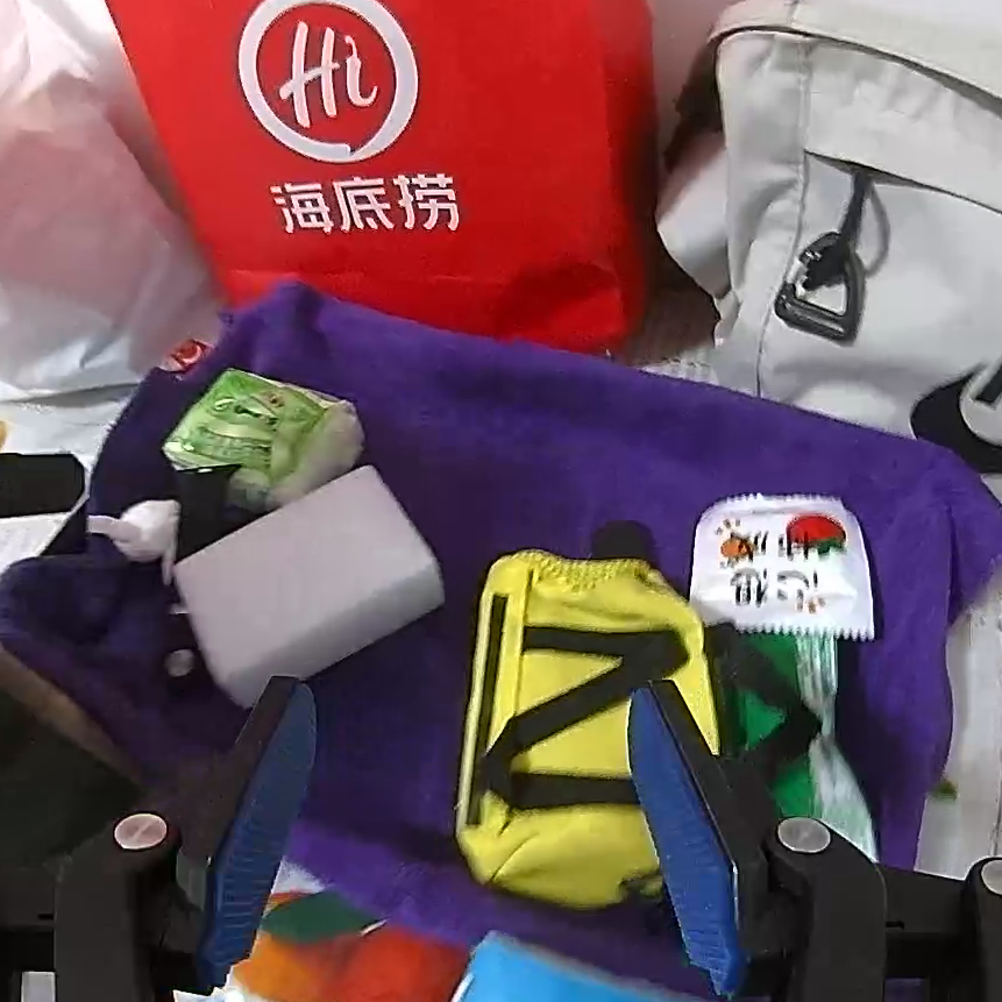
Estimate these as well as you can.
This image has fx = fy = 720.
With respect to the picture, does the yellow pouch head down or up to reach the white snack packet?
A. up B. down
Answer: A
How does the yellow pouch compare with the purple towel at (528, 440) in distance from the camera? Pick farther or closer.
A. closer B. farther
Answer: A
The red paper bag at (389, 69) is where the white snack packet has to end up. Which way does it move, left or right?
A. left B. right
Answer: A
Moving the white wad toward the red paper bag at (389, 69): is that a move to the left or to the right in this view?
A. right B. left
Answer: A
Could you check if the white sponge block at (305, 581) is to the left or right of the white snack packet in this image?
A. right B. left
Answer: B
